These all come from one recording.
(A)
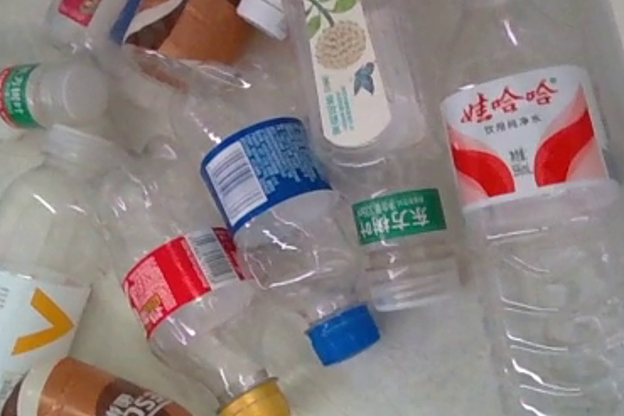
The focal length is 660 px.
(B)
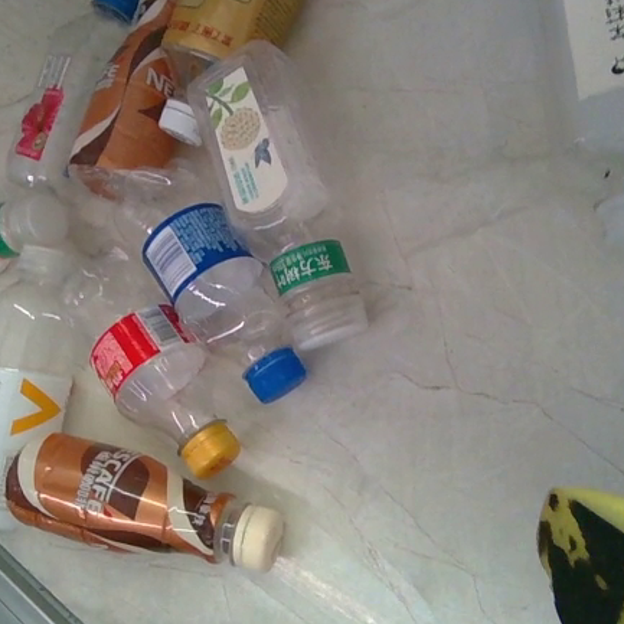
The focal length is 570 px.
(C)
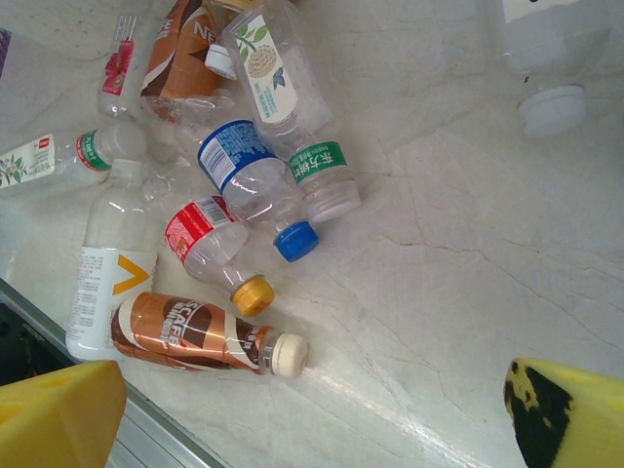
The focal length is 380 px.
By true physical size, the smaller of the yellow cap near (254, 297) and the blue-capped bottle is the yellow cap.
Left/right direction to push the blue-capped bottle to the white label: left.
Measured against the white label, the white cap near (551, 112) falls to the right in the image.
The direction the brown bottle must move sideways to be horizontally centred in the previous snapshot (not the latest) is right.
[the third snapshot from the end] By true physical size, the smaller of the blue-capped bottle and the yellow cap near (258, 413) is the yellow cap.
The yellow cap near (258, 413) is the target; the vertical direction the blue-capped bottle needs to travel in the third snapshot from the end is down.
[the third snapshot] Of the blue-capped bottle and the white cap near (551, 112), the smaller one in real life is the white cap.
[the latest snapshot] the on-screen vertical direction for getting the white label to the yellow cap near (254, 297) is down
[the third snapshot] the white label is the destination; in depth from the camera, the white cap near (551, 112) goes farther
